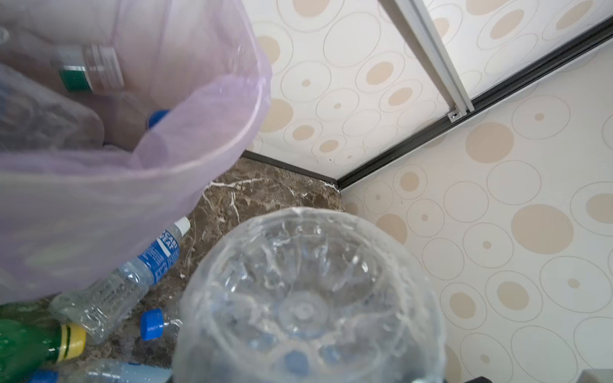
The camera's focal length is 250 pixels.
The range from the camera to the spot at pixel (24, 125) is 16.1 cm.
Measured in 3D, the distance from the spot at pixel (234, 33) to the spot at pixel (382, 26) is 31.5 cm.
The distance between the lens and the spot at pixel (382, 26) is 42.7 cm.
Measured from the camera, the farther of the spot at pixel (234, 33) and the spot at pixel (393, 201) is the spot at pixel (393, 201).
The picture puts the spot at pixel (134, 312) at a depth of 32.7 cm.
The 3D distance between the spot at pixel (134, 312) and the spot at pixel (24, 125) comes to 25.0 cm.
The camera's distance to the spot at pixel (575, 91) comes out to 56.7 cm.
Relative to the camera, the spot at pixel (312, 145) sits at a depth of 70.9 cm.
